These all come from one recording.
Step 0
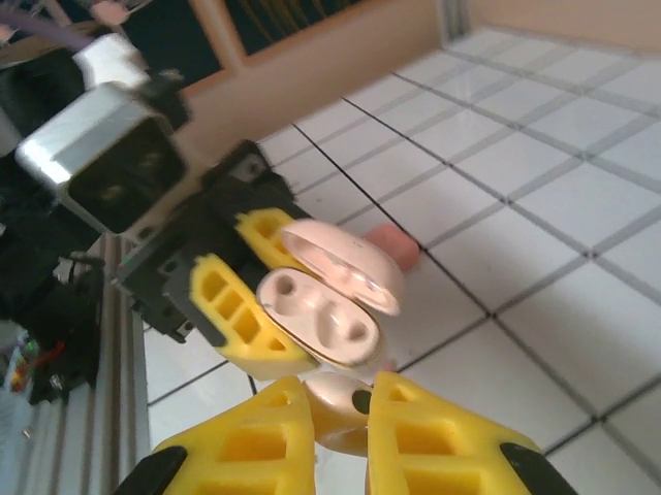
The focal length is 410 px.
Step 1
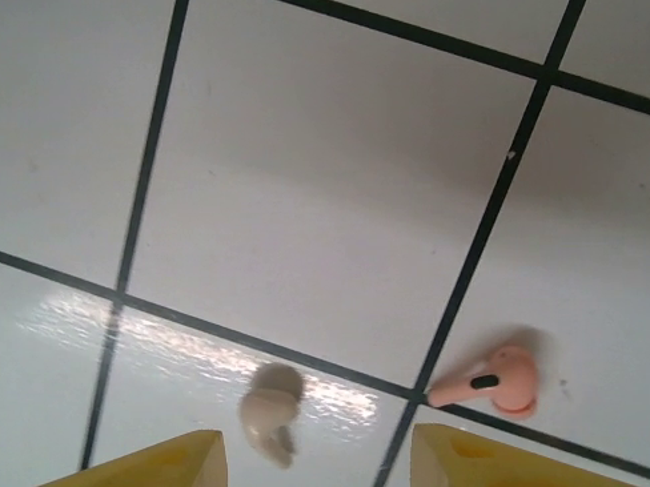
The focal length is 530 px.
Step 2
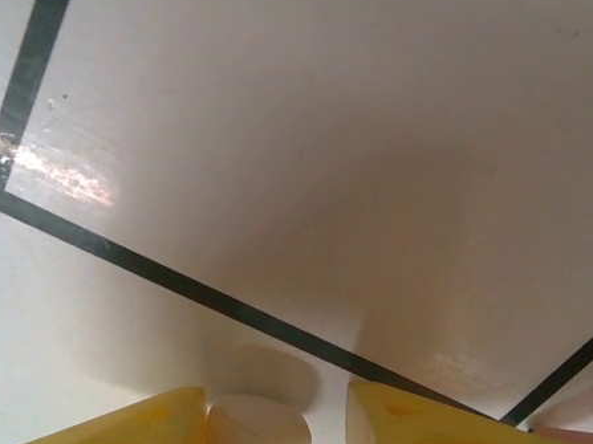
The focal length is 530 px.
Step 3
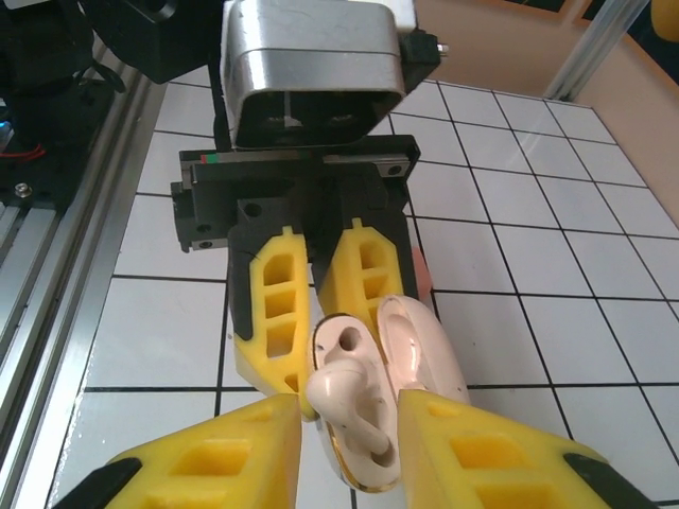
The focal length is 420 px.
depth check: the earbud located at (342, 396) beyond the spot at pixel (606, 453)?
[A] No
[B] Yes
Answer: A
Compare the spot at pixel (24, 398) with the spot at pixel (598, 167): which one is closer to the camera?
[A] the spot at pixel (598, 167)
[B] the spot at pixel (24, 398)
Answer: B
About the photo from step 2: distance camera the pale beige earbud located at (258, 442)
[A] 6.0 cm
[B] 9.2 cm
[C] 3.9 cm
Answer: B
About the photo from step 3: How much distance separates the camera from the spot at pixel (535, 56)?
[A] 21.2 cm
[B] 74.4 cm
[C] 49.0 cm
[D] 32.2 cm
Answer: B
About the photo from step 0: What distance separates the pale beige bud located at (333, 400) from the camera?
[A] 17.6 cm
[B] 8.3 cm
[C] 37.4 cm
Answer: B
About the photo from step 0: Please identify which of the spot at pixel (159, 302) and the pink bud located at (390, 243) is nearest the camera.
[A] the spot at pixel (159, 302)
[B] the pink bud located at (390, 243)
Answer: A
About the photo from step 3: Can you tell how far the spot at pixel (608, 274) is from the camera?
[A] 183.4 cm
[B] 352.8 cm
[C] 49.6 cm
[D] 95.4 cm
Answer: C
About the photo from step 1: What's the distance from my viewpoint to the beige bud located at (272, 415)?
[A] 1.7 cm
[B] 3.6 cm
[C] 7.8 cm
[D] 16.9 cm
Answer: D
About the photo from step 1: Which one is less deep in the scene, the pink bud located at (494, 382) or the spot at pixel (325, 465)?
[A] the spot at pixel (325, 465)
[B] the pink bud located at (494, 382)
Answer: B
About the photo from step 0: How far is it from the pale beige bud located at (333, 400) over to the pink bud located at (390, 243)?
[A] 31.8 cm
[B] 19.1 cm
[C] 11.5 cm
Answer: A
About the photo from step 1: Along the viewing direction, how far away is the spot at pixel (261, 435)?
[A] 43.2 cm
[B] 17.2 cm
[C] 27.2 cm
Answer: B
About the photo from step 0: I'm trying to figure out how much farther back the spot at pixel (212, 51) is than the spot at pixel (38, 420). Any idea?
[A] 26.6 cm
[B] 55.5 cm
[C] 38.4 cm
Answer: A
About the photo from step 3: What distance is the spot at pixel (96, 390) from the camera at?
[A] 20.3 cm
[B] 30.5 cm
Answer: B
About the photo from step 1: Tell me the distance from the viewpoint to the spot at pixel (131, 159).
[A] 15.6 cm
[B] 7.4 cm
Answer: A
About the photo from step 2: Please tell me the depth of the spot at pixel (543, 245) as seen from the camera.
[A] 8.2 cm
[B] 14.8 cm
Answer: A
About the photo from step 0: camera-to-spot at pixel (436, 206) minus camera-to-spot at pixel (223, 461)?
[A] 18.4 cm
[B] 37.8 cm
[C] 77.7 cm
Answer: B
